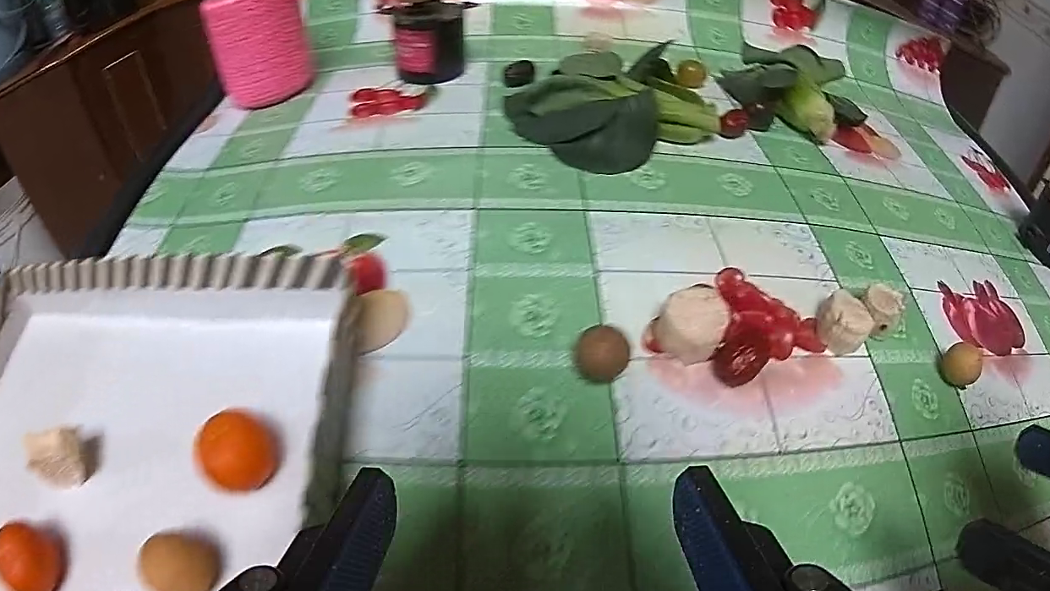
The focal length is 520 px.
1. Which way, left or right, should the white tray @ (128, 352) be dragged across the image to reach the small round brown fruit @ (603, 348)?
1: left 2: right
2
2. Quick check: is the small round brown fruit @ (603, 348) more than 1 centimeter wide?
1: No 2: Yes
2
